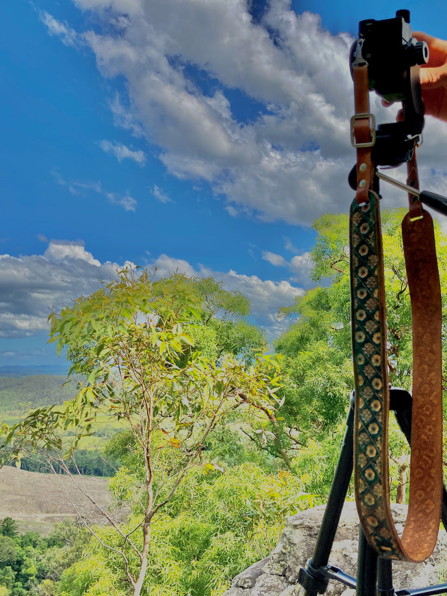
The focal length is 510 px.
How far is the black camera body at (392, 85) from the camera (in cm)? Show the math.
Edges: (389, 19), (407, 161)
True size ≈ 14.7 cm
Apparent size = √((407 - 389)² + (161 - 19)²) = 143 px
Distance from the camera = focal length × true size / apparent size = 510 × 14.7 / 143 = 52.4 cm
